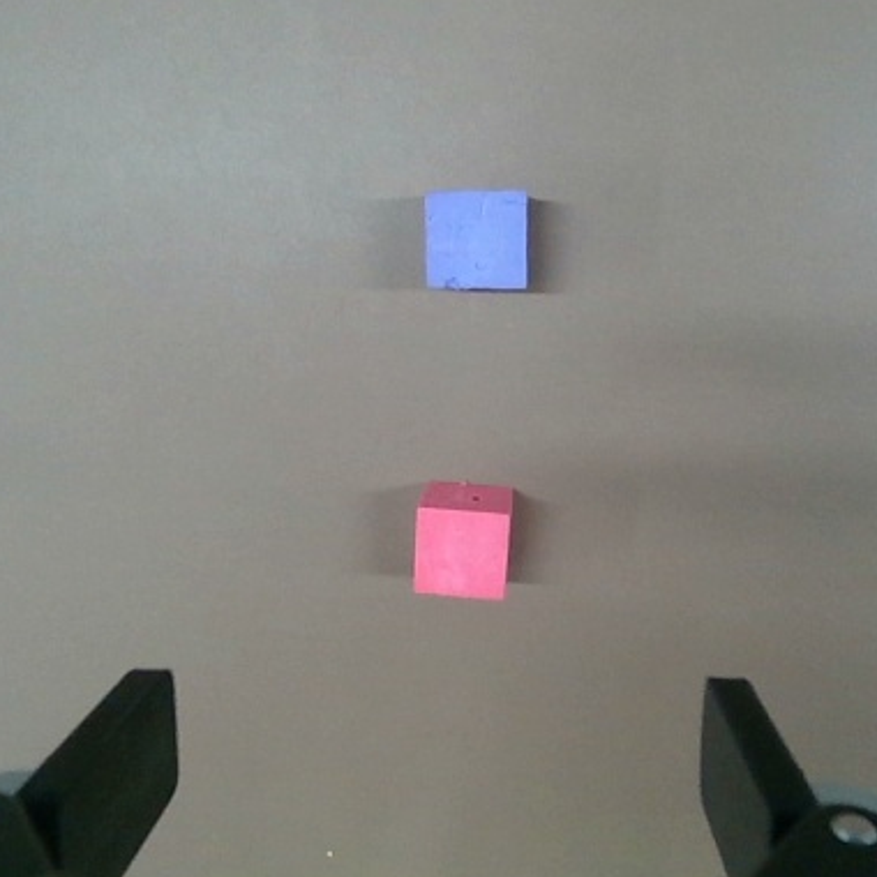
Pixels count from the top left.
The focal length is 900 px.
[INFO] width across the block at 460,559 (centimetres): 6.0
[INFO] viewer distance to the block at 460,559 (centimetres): 58.1
